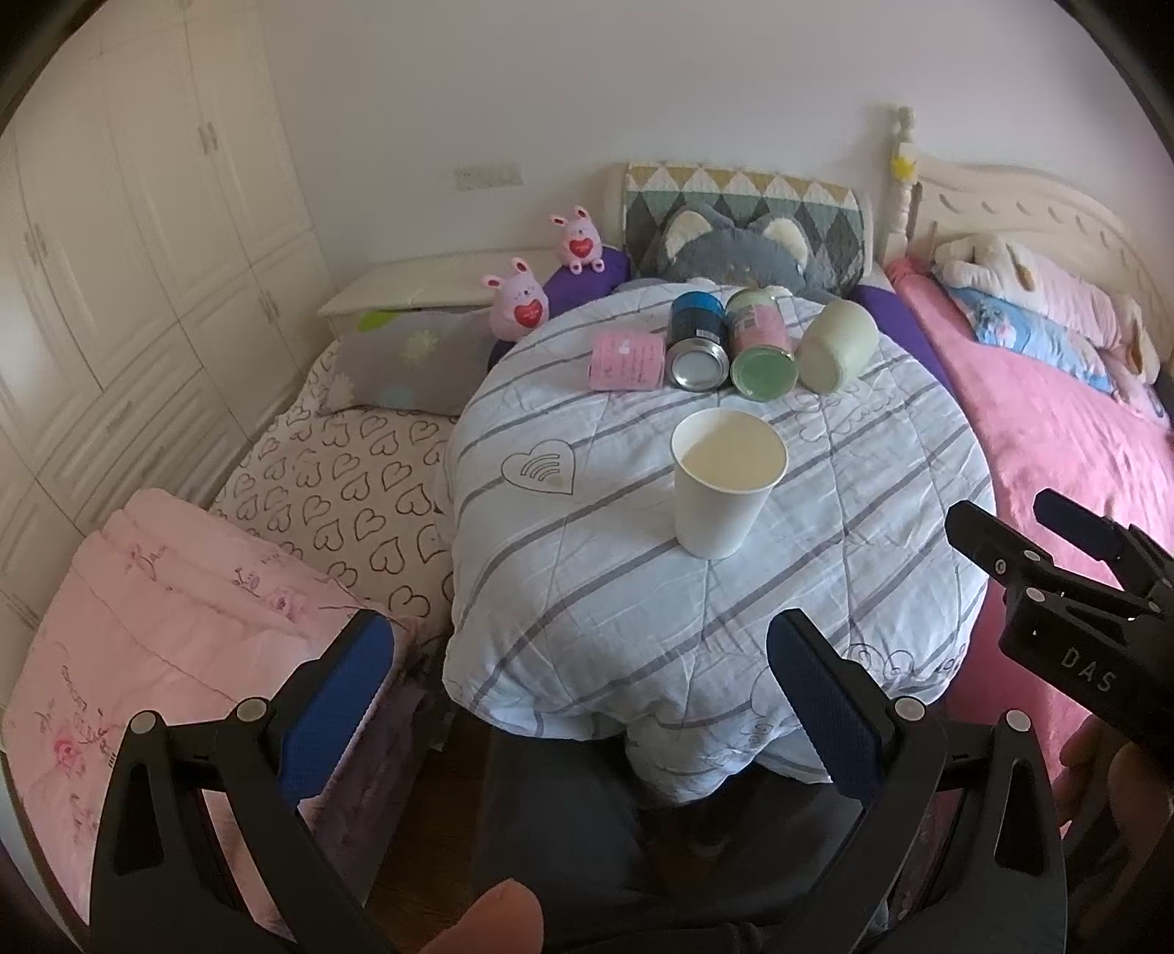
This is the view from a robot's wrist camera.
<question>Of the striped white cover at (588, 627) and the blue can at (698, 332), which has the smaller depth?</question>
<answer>the striped white cover</answer>
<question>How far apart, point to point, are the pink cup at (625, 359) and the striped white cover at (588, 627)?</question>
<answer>241 mm</answer>
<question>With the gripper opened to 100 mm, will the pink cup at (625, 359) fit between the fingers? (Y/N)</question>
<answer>Y</answer>
